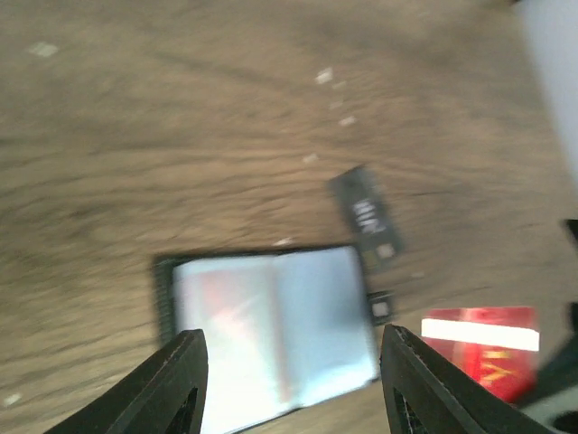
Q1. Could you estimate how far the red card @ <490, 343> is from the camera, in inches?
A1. ~6.6 inches

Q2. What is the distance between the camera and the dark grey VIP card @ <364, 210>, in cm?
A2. ~30.1 centimeters

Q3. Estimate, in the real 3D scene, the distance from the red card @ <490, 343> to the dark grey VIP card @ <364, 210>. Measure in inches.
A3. ~6.0 inches

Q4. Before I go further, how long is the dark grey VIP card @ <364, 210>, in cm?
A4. ~8.5 centimeters

